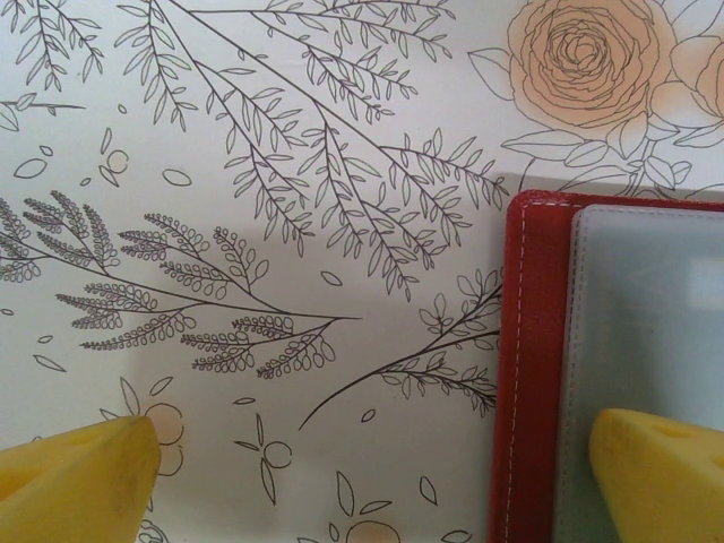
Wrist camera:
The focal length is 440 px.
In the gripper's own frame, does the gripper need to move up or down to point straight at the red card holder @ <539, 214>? Up.
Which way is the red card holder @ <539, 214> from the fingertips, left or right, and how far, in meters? Right 0.036 m.
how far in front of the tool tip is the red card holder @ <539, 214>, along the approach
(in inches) 0.9 in.
